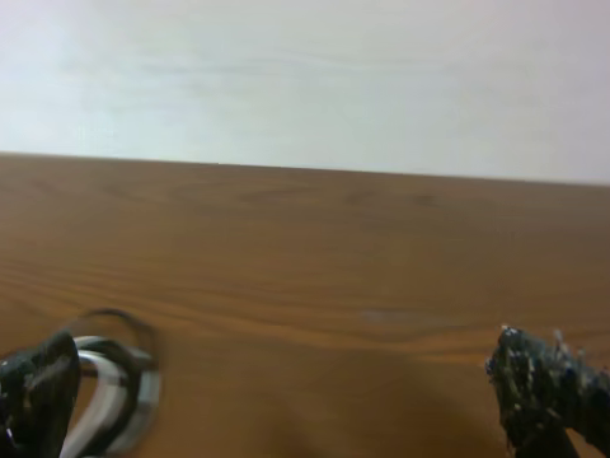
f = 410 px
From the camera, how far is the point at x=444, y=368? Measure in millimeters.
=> 306 mm
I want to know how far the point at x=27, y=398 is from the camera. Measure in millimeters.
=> 70 mm
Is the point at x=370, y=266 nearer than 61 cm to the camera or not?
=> yes
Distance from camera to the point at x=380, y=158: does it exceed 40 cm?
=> yes
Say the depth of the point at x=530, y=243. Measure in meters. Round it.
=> 0.44 m
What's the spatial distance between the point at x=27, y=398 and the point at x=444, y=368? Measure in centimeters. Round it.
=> 29 cm
